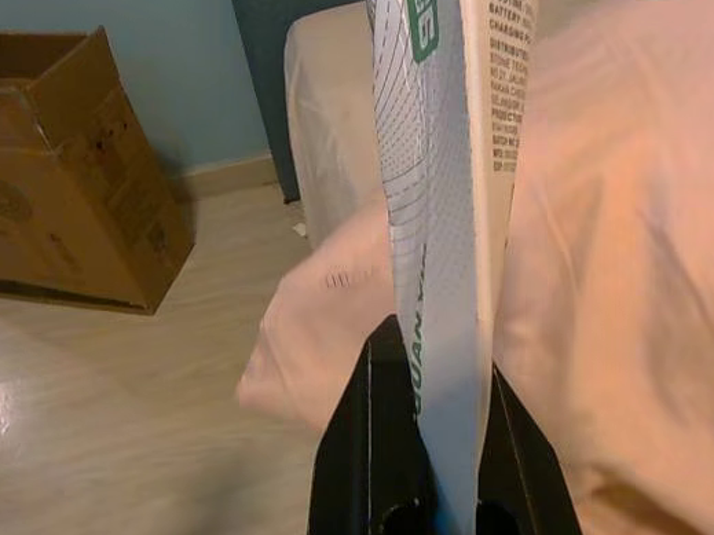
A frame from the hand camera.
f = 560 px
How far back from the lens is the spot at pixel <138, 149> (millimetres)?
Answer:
Depth: 877 millimetres.
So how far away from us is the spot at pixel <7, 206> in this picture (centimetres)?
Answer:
82.8 centimetres from the camera.
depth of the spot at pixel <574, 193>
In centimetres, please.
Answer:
20.9 centimetres.
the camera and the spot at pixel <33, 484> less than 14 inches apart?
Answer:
No
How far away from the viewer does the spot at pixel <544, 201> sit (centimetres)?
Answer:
It's about 21.5 centimetres away.
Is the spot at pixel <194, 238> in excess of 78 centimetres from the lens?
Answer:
Yes
